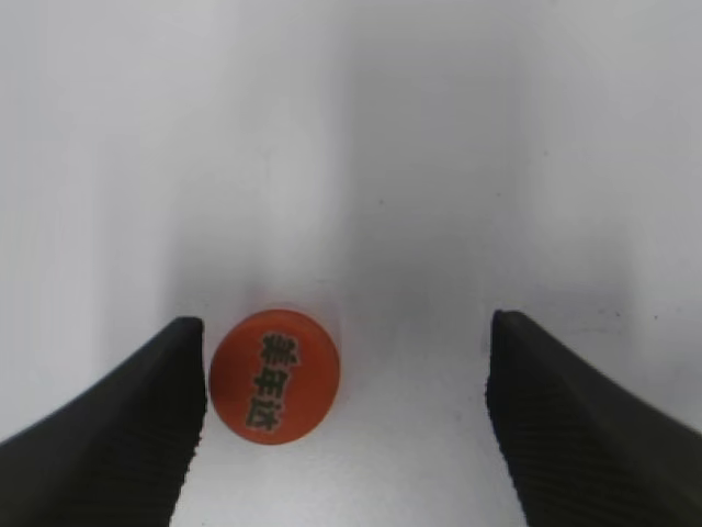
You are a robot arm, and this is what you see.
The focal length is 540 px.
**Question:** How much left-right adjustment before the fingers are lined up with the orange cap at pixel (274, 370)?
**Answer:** 15 mm to the left

